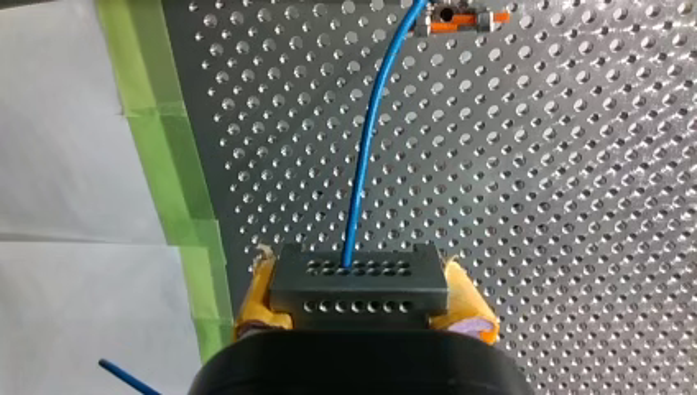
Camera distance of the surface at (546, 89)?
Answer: About 35.5 centimetres.
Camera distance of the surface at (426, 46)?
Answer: About 35.0 centimetres.
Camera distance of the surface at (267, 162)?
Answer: About 40.1 centimetres.
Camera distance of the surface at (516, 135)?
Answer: About 37.5 centimetres.
